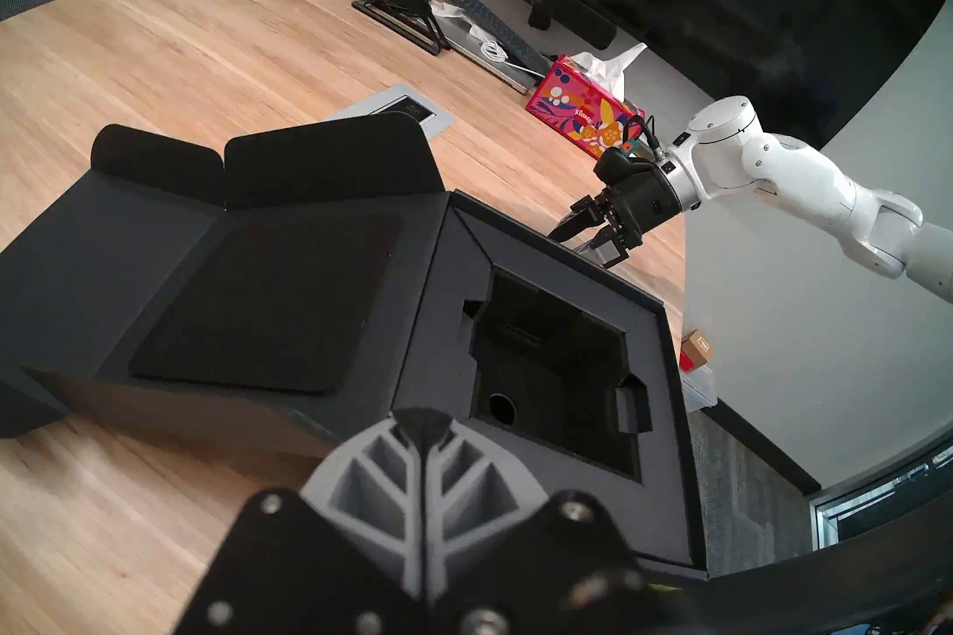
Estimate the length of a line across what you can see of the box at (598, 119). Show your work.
Physical size: about 23.9 cm
Opposite edges: (543, 79), (636, 147)
Apparent size = sqrt((636 - 543)^2 + (147 - 79)^2) = 115 px
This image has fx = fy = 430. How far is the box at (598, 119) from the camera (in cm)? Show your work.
Distance from the camera = focal length * physical size / apparent size = 430 * 23.9 / 115 = 89.4 cm
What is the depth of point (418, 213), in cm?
30.3
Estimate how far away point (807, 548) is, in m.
1.58
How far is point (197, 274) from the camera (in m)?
0.31
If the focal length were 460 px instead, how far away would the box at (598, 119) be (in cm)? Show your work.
Distance from the camera = focal length * physical size / apparent size = 460 * 23.9 / 115 = 95.6 cm
